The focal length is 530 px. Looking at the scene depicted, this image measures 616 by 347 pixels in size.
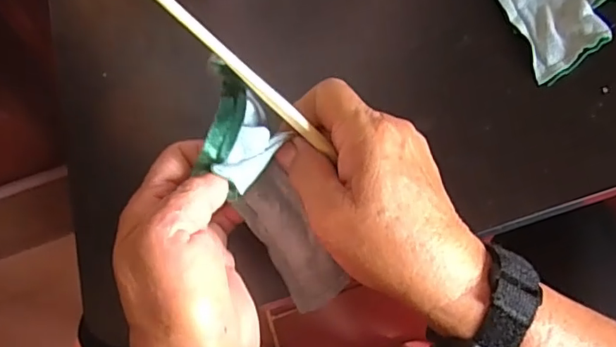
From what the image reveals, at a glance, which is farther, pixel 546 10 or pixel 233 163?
pixel 546 10

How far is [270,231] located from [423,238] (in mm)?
96

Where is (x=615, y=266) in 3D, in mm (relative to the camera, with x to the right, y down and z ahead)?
(301, 92, 521)

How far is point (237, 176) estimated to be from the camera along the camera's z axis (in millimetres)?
264

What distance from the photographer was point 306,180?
10.70 inches

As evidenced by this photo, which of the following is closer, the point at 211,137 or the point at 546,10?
the point at 211,137

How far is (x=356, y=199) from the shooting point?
0.816 ft

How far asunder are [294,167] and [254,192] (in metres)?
0.031

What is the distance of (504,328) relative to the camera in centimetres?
24.2

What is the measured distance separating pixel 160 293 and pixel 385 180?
0.111 m

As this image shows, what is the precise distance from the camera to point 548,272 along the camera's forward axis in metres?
0.518

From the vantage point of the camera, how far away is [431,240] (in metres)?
0.247

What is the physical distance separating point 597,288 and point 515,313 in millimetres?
328

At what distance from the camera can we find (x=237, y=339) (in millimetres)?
239

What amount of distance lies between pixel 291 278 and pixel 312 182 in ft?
0.245

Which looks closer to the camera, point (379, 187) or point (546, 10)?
point (379, 187)

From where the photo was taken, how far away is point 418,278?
0.246 m

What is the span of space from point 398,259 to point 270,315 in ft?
2.276

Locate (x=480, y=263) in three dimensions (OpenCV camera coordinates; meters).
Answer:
(0.082, 0.043, 0.254)

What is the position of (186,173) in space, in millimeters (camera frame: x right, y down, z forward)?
(-61, 0, 265)

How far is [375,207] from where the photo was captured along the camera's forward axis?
0.246 meters
